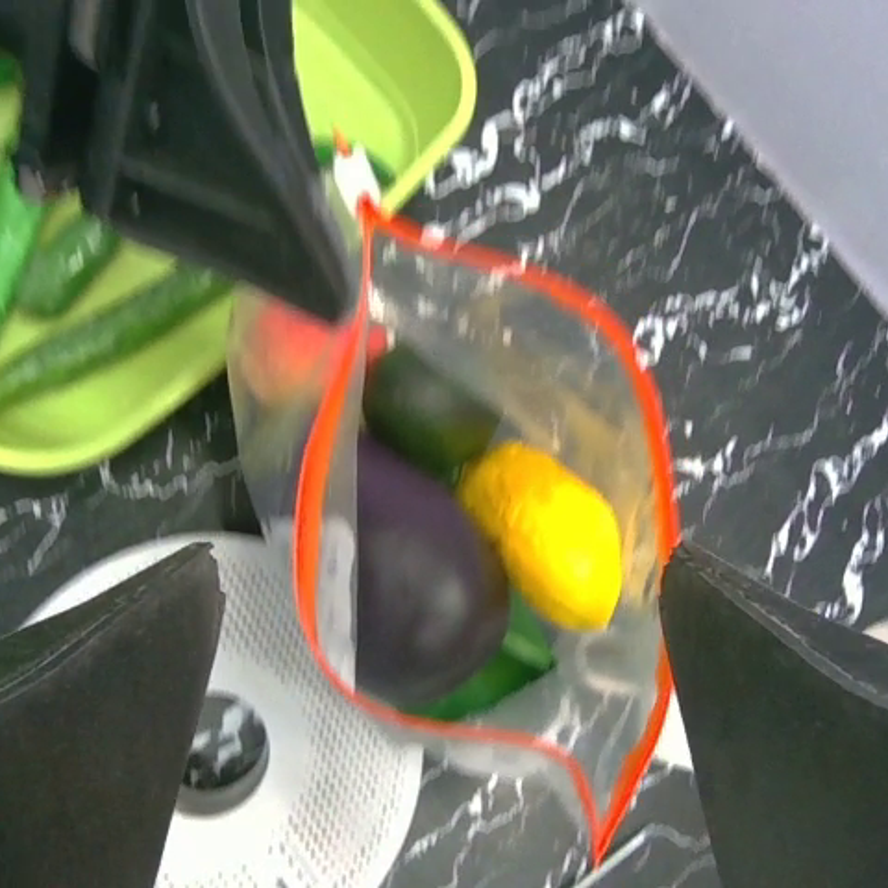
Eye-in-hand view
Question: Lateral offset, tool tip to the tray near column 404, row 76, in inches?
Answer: From here, 0.6 in to the left.

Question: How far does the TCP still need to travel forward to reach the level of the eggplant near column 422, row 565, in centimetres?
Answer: Looks like 6.0 cm.

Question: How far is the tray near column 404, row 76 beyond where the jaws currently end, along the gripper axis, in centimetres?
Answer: 41.9 cm from the fingertips.

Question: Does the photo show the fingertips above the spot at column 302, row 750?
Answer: Yes.

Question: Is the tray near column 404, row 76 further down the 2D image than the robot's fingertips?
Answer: No.

